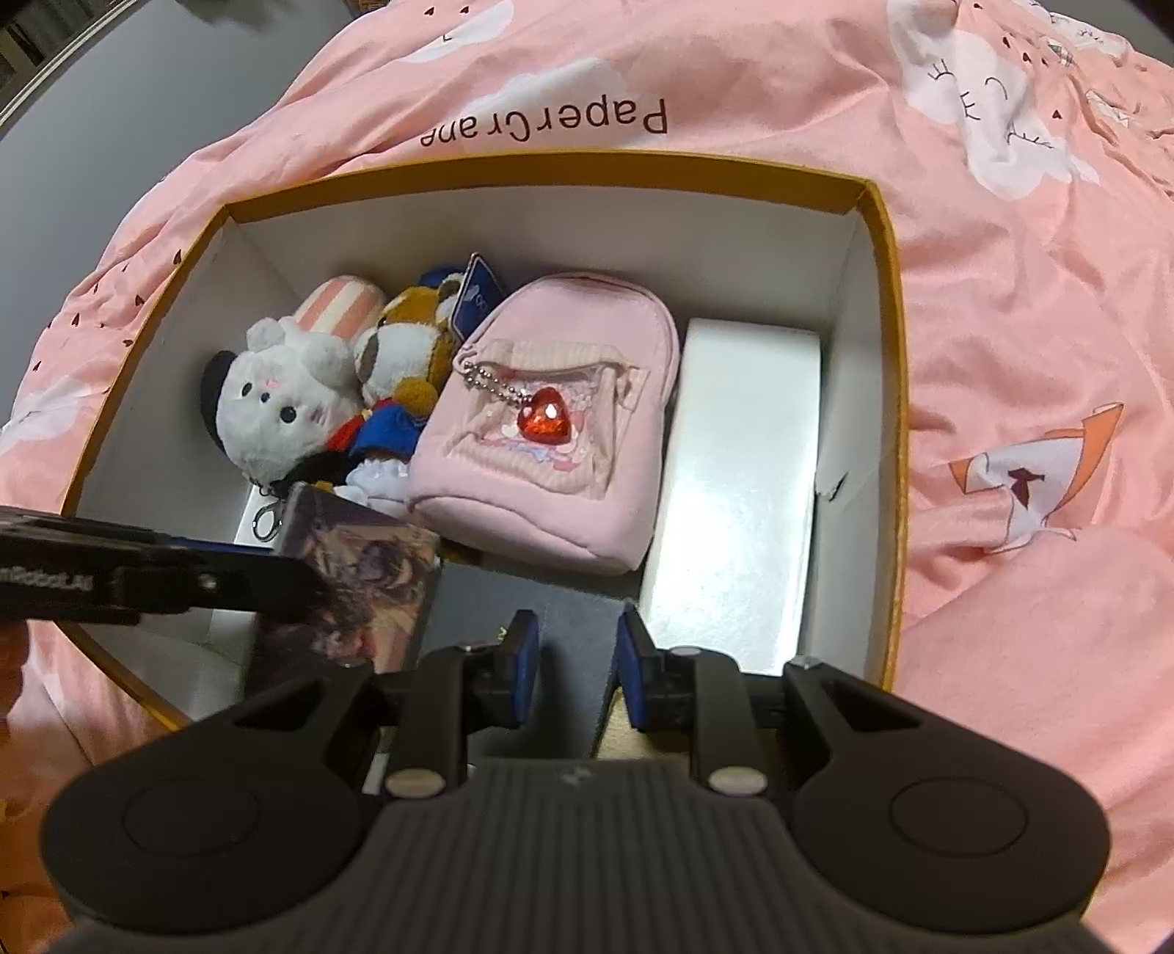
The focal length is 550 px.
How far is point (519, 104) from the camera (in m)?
0.290
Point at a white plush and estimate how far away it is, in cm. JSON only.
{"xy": [287, 392], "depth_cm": 21.6}
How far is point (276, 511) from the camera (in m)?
0.268
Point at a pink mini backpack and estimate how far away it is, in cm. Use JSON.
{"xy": [536, 461], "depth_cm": 19.0}
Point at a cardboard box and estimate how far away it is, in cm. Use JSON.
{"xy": [731, 240], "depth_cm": 18.2}
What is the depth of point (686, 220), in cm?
18.0
